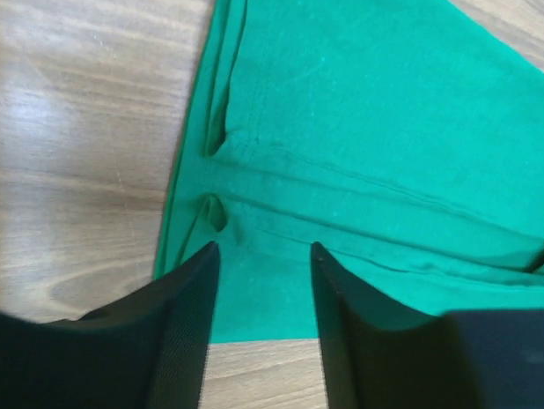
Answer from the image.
The scene depth at the spot at pixel 105,100 is 6 inches.
The spot at pixel 371,170 has a depth from the camera of 9 inches.
The depth of the spot at pixel 503,167 exceeds that of the spot at pixel 110,325 by 9 inches.
The spot at pixel 430,40 is at a depth of 9 inches.
The spot at pixel 503,167 and the spot at pixel 379,272 sit about 6 inches from each other.
Relative to the spot at pixel 172,379, the spot at pixel 379,272 is further back by 7 inches.
